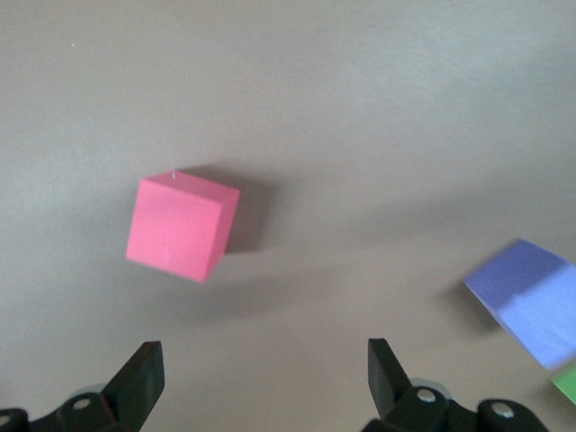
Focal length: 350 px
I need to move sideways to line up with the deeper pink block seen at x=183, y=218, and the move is 6 centimeters to the left.
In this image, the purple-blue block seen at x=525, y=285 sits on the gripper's right.
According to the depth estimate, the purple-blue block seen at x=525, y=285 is 24 centimeters from the camera.
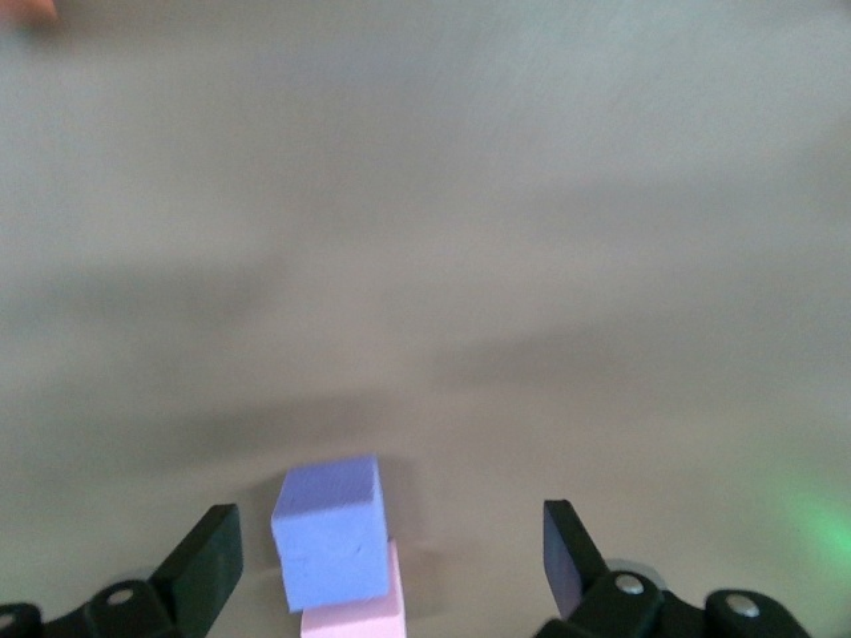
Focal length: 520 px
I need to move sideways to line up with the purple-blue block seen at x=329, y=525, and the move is 4 centimeters to the left.
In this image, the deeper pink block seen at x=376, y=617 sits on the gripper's left.
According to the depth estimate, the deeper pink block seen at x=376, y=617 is 31 centimeters from the camera.
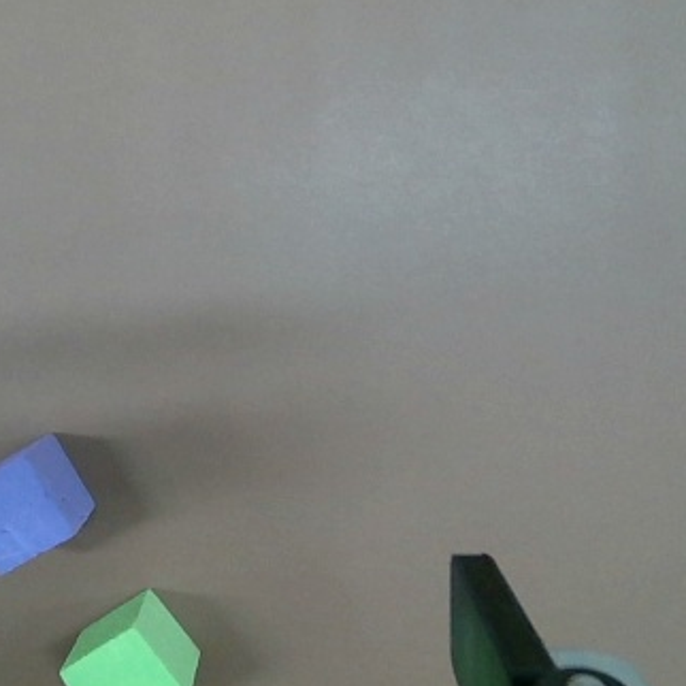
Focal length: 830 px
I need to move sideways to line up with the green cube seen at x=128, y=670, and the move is 7 centimeters to the left.
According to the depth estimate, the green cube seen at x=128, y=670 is 51 centimeters from the camera.
